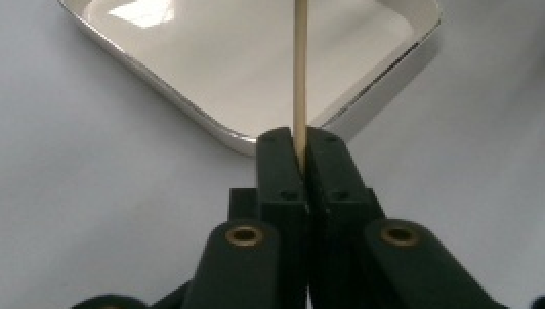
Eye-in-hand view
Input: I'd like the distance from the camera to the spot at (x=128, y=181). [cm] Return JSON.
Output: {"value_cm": 16.2}
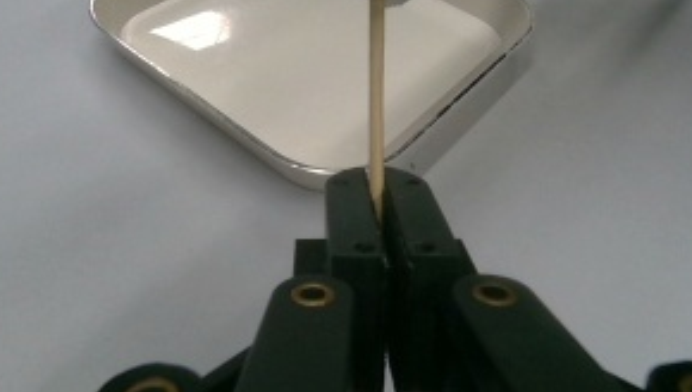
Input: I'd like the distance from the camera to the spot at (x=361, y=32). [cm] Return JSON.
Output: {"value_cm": 23.6}
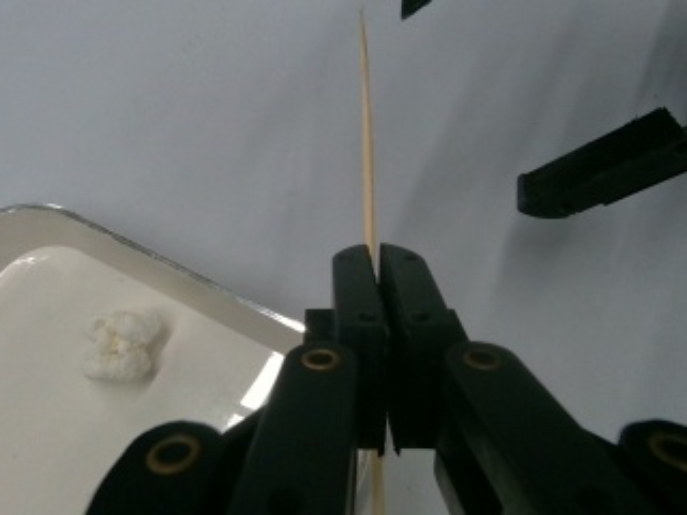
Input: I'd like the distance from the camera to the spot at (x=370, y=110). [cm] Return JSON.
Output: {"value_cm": 18.4}
